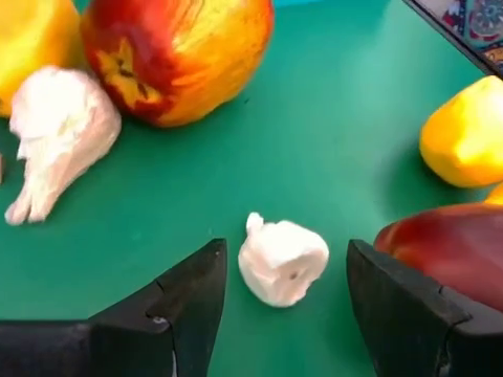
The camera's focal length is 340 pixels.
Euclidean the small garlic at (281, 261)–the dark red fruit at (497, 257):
65 millimetres.
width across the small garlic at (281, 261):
32 millimetres.
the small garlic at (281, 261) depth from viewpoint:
119 millimetres.
